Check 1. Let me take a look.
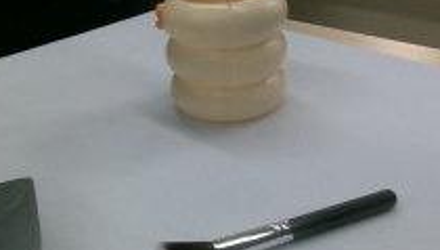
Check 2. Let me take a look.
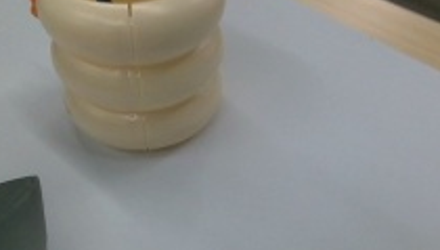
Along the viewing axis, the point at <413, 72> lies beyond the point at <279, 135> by 0.050 m.
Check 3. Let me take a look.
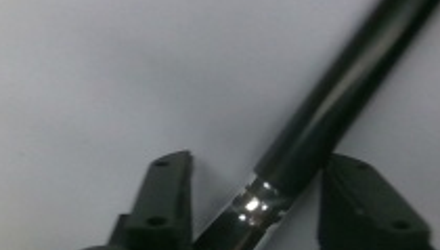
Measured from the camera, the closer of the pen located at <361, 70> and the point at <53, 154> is the pen located at <361, 70>.
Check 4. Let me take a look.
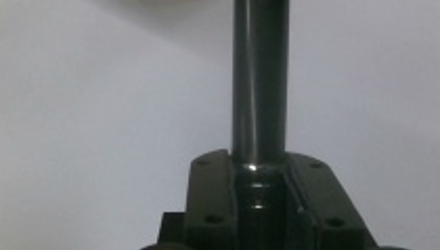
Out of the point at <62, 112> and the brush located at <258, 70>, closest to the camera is the brush located at <258, 70>.
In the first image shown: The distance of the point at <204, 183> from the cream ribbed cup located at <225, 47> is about 0.107 m.
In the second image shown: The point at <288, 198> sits 0.261 m from the camera.
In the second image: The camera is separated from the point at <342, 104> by 0.322 m.
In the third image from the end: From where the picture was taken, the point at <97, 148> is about 0.288 m away.
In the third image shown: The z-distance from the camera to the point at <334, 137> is 0.090 m.
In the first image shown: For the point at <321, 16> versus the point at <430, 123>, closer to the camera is the point at <430, 123>.
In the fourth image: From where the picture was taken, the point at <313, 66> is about 0.214 m away.
